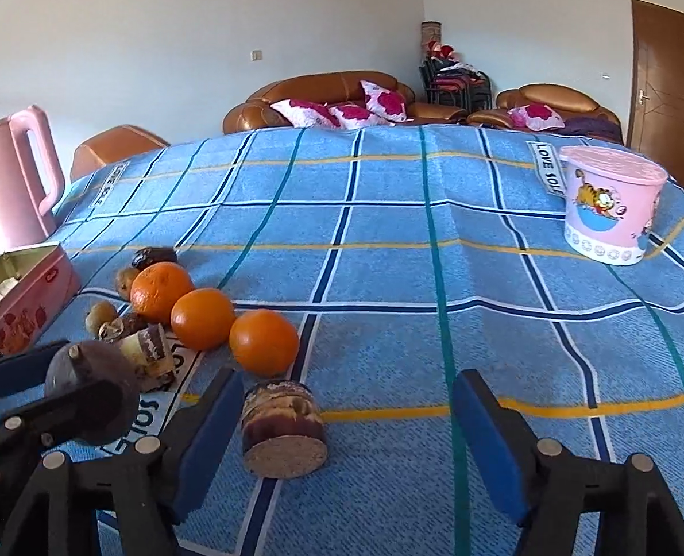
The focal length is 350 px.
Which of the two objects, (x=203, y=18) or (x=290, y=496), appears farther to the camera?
(x=203, y=18)

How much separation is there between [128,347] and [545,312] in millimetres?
246

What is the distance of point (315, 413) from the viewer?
13.2 centimetres

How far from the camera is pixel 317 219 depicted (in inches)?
12.85

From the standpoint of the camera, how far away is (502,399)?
5.66 inches

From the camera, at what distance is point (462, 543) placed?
9.6cm

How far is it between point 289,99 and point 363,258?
258.9cm

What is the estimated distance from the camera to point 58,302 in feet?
0.791

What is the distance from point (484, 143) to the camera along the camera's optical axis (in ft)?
1.235

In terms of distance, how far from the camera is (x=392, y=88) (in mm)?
3101

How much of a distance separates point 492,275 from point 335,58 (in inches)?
134.21

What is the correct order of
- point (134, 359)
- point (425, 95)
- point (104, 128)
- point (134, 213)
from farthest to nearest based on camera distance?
point (425, 95), point (104, 128), point (134, 213), point (134, 359)

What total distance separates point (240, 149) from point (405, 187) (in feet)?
0.752

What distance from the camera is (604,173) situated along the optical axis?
0.204 metres

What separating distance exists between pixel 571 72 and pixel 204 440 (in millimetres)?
4299

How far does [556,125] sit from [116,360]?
3.470 metres

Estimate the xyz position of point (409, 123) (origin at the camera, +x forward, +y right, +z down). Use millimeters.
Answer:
(2779, 578, -1327)

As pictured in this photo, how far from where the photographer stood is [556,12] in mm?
2457

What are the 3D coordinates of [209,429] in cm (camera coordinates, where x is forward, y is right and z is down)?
(7.8, -3.3, 3.8)

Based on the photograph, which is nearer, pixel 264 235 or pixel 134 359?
pixel 134 359

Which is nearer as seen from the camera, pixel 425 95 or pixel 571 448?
pixel 571 448

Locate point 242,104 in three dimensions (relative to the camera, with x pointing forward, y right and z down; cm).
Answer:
(237.4, -76.1, -131.5)

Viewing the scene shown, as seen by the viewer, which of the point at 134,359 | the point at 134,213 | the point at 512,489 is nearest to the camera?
the point at 512,489
